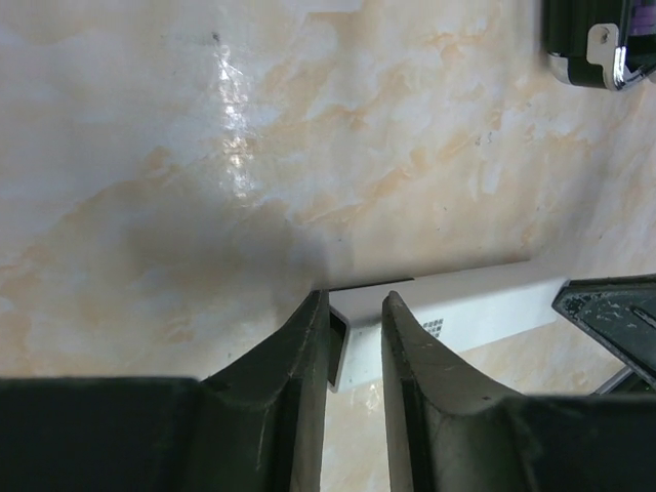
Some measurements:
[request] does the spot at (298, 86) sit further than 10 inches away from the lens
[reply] no
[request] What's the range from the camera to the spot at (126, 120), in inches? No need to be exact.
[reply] ~4 inches
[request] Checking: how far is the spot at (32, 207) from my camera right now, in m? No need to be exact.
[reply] ~0.10 meters
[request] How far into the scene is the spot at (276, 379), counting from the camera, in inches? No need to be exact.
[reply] ~3 inches
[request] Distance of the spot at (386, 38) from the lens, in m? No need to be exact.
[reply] ~0.14 meters
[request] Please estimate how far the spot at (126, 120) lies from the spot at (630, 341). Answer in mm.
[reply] ~238 millimeters
